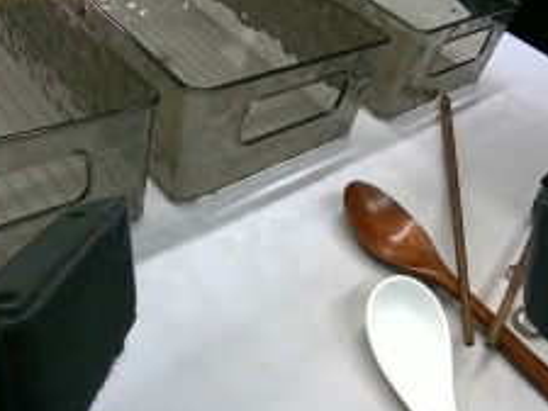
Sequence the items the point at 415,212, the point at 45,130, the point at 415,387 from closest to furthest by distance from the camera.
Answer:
the point at 45,130
the point at 415,387
the point at 415,212

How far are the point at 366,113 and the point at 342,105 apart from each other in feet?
0.23

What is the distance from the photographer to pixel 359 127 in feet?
1.26

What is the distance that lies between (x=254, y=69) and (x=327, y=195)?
13.8cm

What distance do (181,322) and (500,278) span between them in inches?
7.34

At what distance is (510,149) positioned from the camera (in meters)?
0.41

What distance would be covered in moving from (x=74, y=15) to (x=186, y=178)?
0.348 ft

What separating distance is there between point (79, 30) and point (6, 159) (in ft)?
0.35

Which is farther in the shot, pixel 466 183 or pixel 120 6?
pixel 120 6

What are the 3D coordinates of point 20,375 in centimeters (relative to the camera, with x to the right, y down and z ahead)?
(-3.0, 2.0, 6.4)

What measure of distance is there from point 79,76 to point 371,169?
0.19 meters

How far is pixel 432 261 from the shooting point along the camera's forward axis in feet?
0.94

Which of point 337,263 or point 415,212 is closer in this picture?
point 337,263

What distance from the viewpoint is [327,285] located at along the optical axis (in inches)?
10.86

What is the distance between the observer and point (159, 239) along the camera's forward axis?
27.3 cm

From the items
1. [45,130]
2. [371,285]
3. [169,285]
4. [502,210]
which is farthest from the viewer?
[502,210]

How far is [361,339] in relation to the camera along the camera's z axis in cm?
25.7

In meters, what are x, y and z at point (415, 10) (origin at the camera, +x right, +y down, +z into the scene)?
(0.138, -0.190, 0.503)

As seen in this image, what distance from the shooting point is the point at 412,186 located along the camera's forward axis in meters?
0.35

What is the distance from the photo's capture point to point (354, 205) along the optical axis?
29.6cm

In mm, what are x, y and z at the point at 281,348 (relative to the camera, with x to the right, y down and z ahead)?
(4, 66, 245)

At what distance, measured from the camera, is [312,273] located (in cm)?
27.9
